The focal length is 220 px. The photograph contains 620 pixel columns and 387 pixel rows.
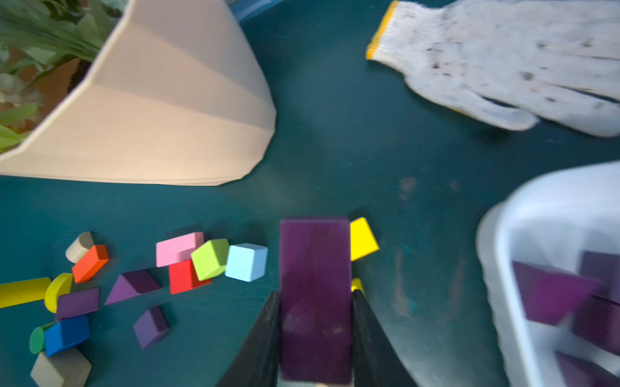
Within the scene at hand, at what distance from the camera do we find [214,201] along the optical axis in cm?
28.3

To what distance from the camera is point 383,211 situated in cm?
22.3

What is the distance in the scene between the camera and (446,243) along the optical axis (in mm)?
202

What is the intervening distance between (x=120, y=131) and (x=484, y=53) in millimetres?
316

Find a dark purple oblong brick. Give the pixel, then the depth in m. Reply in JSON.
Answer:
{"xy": [315, 254], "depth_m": 0.084}

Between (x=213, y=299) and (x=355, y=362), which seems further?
(x=213, y=299)

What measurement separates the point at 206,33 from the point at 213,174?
0.407 ft

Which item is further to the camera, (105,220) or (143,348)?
(105,220)

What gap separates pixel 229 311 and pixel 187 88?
0.734ft

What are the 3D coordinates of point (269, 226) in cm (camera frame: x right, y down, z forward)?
(-4.7, 4.8, 25.5)

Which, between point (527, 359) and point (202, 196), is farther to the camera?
point (202, 196)

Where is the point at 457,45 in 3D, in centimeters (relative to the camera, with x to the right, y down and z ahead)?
(15.1, -13.1, 22.4)

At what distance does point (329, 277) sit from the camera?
0.082 metres

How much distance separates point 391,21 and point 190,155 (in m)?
0.253

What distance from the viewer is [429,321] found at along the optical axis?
19.4cm

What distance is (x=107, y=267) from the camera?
0.315 metres

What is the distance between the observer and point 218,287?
10.21 inches

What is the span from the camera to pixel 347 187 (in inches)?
9.37
